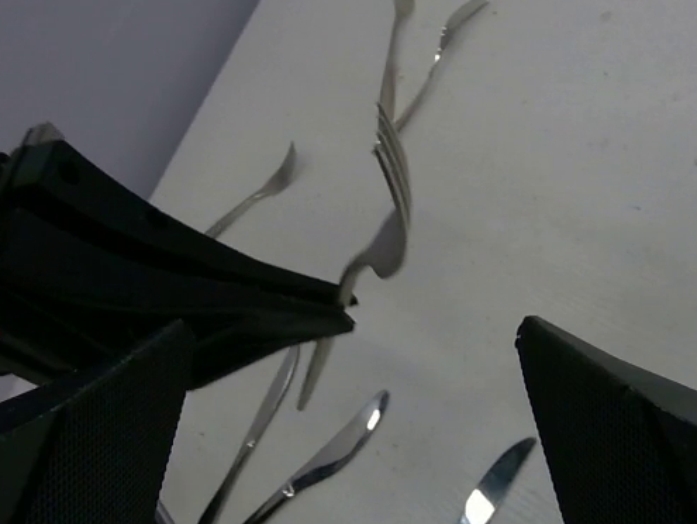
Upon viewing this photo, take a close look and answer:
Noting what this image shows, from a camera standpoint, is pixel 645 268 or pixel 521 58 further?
pixel 521 58

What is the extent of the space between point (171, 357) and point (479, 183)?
13.02 inches

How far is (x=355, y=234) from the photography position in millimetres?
479

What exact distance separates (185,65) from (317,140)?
29.3cm

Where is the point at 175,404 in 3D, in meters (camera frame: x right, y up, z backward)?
(-0.041, -0.034, -0.134)

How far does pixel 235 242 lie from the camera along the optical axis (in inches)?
22.80

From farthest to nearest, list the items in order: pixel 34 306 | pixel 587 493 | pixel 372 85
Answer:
pixel 372 85 > pixel 34 306 > pixel 587 493

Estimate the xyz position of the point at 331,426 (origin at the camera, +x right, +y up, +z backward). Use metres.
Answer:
(-0.013, -0.127, -0.433)

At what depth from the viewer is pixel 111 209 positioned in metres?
0.190

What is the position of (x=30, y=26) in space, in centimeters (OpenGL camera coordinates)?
(-35.2, 26.1, -60.8)

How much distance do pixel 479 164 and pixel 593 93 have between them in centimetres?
9.4

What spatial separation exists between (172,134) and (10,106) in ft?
0.631

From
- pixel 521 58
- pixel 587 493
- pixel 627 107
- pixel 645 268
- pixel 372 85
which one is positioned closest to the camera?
pixel 587 493

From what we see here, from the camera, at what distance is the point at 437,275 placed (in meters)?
0.417

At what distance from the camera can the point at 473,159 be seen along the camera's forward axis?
1.408 feet

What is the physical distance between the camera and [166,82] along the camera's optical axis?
0.724 meters

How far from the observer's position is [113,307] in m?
0.179

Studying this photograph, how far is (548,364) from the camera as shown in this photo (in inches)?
4.85

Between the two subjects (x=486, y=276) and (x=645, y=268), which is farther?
(x=486, y=276)

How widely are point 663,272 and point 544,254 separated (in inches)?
2.92

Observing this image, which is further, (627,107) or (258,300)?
(627,107)

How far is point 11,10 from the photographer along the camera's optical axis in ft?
1.948

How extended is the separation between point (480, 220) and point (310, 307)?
23.1cm
